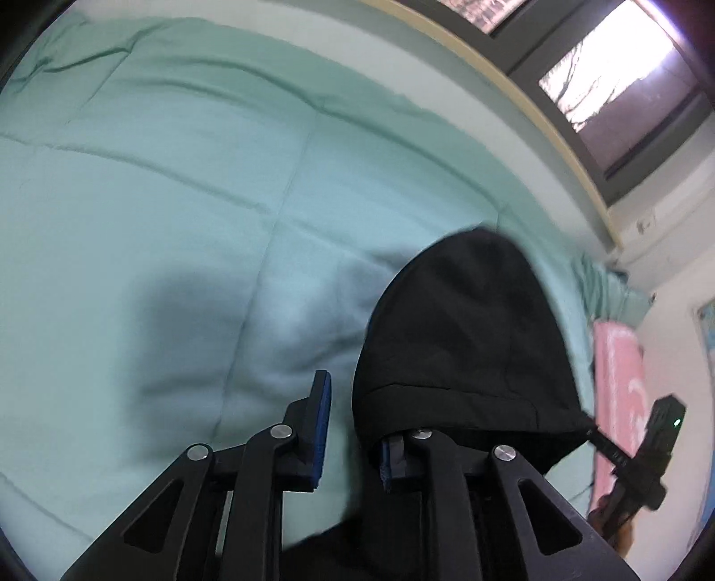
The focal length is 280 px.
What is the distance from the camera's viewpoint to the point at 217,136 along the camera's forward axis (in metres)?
0.227

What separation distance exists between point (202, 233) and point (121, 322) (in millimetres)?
94

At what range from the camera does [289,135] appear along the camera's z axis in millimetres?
277

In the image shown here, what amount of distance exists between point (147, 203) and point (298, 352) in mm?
178

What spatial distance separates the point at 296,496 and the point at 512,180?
25.73 inches

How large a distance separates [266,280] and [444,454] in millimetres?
177

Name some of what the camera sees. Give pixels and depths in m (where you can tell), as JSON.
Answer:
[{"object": "large black garment", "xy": [465, 340]}, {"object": "pale wooden rail", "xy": [536, 116], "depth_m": 0.382}, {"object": "mint green quilt", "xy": [179, 215], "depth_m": 0.183}, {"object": "pink cloth", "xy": [619, 393]}, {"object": "window", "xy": [626, 85]}]

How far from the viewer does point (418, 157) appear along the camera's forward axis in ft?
1.257

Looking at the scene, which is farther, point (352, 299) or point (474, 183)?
point (474, 183)

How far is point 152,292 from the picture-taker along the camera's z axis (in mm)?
155

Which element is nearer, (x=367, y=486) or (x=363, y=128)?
(x=367, y=486)

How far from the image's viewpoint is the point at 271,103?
284 millimetres

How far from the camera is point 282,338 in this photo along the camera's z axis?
0.640ft

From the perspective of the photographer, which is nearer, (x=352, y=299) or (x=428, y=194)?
(x=352, y=299)

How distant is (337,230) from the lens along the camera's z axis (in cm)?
25.8

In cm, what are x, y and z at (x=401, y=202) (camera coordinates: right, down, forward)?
(5.9, -12.2, 32.2)

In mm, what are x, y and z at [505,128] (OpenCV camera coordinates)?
(316, -360, 428)

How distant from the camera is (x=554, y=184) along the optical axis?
1.670 feet
